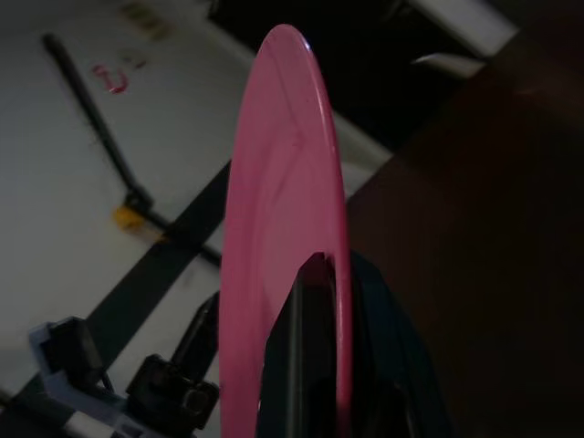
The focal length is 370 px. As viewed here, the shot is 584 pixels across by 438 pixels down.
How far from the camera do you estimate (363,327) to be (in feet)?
0.240

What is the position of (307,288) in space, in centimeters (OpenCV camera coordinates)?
(0.3, 1.6, 8.1)

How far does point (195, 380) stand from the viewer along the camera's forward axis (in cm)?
24.0

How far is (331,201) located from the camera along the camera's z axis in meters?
0.079

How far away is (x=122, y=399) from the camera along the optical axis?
0.225 m

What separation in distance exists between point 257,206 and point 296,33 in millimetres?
108

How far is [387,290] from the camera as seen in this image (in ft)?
0.272

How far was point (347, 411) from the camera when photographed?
2.57 inches

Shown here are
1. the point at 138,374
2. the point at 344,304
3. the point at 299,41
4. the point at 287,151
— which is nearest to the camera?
the point at 344,304

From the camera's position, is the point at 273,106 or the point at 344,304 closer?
the point at 344,304

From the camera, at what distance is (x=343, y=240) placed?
7.7cm

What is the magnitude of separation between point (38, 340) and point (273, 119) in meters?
0.183

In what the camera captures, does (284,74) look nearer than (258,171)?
Yes

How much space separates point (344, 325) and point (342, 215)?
2.2 cm

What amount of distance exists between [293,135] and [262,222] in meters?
0.062

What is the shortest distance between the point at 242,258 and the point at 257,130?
79mm

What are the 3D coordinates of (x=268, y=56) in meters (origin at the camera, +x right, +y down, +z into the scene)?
(-0.010, -0.065, 0.152)

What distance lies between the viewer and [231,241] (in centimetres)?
23.5

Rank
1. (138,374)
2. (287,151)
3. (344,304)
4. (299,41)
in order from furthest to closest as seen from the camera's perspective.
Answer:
(138,374), (287,151), (299,41), (344,304)

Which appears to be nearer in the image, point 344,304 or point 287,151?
point 344,304

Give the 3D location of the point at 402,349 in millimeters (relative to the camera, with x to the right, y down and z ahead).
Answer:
(21, 26, 70)

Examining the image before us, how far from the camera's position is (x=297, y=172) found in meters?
0.149
